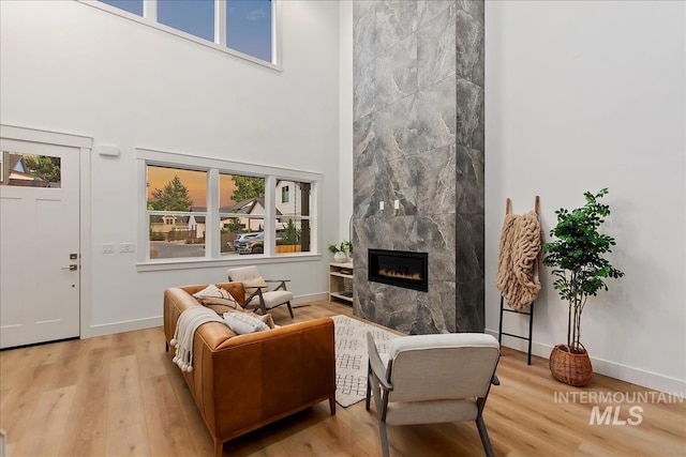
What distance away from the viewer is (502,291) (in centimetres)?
353

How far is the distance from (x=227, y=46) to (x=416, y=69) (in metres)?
3.26

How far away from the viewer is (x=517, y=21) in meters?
3.73

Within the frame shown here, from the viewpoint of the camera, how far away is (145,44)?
4520 millimetres

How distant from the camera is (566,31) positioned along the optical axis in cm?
330

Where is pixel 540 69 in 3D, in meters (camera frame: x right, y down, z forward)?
(2.22, -1.79, 3.51)

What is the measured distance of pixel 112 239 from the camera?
4.27 meters

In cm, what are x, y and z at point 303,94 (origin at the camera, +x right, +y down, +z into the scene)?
(-76, -261, 609)

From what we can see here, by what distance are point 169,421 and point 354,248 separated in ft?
11.2

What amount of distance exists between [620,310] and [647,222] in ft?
2.81

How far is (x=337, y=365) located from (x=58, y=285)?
12.0 feet

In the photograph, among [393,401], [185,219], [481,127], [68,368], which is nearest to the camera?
[393,401]

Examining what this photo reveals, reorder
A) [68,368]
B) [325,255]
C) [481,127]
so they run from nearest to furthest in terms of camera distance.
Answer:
1. [68,368]
2. [481,127]
3. [325,255]

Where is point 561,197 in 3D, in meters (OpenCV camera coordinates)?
(2.33, -0.33, 3.34)

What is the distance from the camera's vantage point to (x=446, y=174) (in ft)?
12.6

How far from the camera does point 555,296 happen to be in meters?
3.38

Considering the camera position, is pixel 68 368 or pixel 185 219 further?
pixel 185 219

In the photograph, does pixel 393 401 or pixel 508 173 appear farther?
pixel 508 173

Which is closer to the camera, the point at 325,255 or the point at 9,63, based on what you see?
the point at 9,63

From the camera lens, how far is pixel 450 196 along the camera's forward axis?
3785 mm

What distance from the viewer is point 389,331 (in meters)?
4.41

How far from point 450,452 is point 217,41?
622 cm

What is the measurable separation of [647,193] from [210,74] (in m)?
5.79
